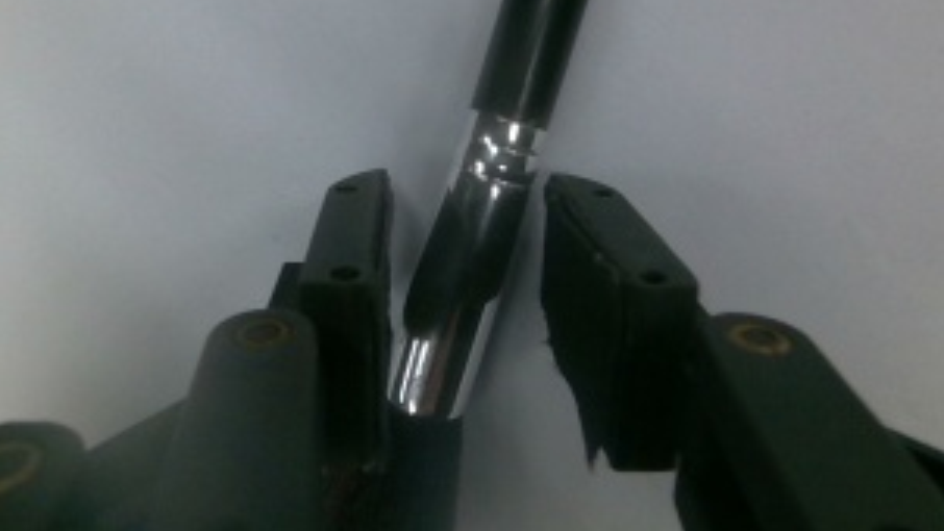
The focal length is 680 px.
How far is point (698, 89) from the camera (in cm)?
10.2
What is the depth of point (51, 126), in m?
0.120
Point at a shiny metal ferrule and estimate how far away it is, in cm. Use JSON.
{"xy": [457, 282], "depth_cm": 8.8}
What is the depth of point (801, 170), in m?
0.101
